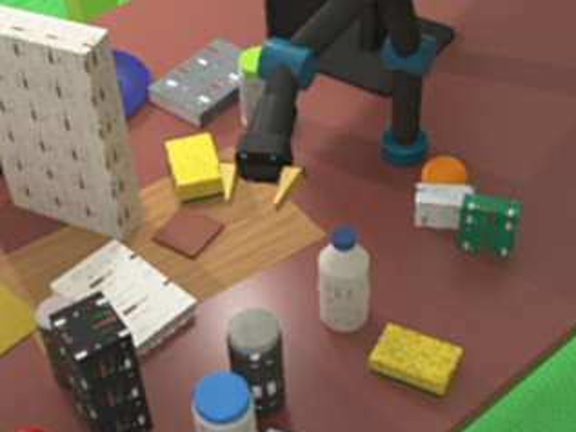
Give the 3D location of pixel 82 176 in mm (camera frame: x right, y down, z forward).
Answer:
(-288, -55, 1427)

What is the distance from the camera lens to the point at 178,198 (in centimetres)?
155.0

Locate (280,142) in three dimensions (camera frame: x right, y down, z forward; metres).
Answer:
(-0.009, -0.084, 1.184)

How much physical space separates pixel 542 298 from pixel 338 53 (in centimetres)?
60.1

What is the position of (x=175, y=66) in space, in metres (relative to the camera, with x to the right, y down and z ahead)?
(-0.197, -0.262, 1.791)

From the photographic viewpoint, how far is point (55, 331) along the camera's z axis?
114.9cm

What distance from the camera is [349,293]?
1.30m

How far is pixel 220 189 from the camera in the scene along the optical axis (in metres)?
1.54

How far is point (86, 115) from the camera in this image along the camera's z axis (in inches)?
52.46

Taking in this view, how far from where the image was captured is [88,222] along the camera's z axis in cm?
149.7

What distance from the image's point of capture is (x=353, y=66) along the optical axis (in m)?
1.75

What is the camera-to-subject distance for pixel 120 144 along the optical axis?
139.9 centimetres

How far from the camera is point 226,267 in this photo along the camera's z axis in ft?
4.74
